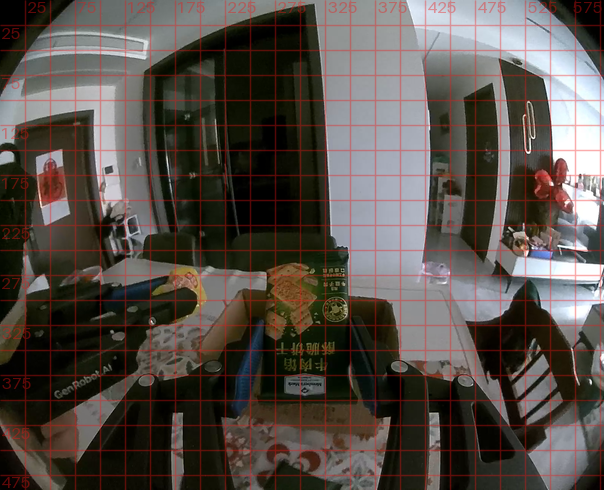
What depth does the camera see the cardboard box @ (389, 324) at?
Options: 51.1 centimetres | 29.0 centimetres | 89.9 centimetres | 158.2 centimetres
29.0 centimetres
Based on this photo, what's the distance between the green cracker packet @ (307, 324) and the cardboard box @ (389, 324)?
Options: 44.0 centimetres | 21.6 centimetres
21.6 centimetres
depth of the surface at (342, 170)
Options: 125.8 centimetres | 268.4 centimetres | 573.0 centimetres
125.8 centimetres
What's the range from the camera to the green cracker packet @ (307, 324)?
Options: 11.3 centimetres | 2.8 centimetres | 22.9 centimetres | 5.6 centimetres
11.3 centimetres
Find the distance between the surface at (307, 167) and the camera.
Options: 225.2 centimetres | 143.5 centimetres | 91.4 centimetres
143.5 centimetres
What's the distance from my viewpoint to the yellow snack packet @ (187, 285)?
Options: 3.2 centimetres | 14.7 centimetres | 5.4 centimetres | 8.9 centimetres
14.7 centimetres
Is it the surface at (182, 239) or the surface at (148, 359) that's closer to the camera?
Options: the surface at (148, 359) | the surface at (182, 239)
the surface at (148, 359)
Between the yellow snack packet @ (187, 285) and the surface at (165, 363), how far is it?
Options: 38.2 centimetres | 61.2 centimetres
38.2 centimetres
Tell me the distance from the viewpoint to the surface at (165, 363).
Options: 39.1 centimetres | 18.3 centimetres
39.1 centimetres
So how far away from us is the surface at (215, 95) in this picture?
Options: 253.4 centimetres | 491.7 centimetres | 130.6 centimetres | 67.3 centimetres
130.6 centimetres
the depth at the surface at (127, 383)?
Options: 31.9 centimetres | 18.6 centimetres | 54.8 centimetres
31.9 centimetres
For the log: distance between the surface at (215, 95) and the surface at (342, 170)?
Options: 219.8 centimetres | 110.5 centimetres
110.5 centimetres
